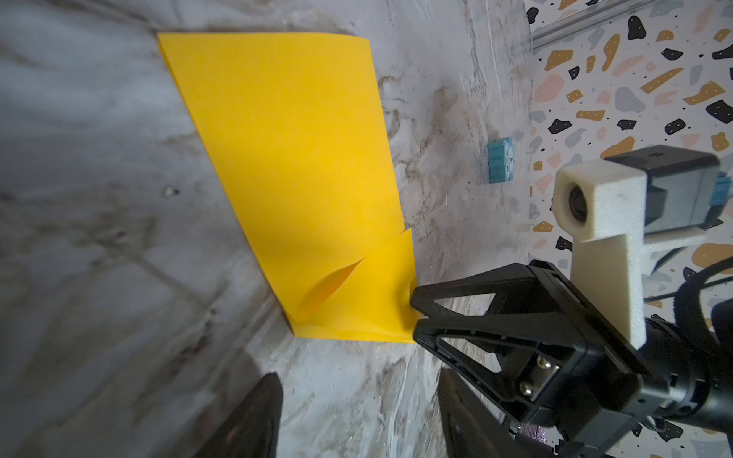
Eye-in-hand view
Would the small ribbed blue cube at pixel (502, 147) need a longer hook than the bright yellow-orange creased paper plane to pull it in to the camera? yes
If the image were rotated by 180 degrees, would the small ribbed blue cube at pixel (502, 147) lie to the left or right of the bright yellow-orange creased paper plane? left
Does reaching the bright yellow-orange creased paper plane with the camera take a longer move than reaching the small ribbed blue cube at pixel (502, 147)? no
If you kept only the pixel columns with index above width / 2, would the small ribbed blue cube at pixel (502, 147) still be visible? yes
